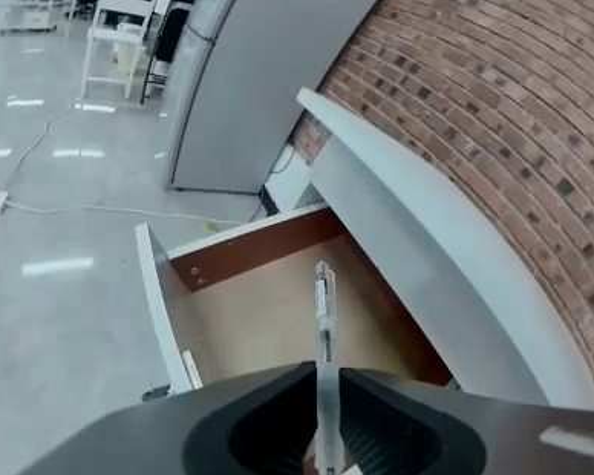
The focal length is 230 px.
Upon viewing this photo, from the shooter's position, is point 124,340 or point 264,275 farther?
point 124,340

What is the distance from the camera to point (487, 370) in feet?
0.443

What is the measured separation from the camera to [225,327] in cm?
30.9

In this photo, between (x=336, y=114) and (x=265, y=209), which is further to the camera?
(x=265, y=209)

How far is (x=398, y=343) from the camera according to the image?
1.051ft

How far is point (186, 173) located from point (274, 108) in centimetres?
50.5

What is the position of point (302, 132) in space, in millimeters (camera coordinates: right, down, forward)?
(21, -548, 1165)

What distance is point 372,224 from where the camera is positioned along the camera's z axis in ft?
0.736

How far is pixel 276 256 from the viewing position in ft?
1.215

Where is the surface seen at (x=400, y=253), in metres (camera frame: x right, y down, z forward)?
(0.096, 0.014, 0.202)

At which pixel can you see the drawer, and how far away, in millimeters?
[265,311], 330 millimeters

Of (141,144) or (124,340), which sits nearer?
(124,340)

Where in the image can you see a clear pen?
[323,324]

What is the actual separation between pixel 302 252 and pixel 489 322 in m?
0.296

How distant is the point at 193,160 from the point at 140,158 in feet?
1.343

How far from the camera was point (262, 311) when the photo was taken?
0.329 meters

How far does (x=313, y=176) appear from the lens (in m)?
0.285

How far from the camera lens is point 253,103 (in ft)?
3.043

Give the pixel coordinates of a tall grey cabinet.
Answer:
(271,32)

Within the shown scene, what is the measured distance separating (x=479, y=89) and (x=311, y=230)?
2.404 feet
